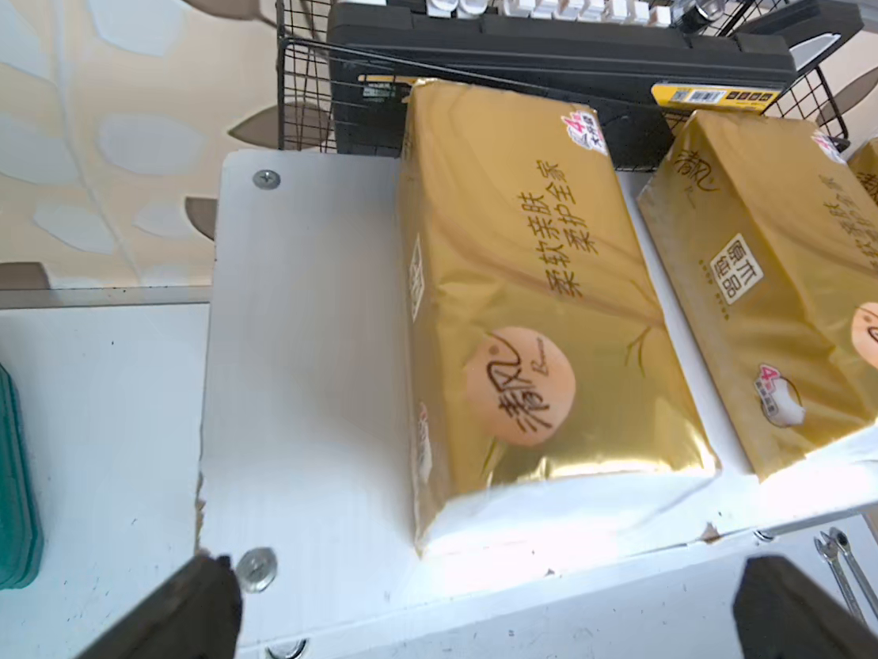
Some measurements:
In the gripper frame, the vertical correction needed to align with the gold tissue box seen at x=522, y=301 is 0.011 m up.
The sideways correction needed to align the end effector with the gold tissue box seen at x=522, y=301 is 0.010 m to the right.
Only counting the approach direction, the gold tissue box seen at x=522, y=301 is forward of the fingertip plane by 0.079 m.
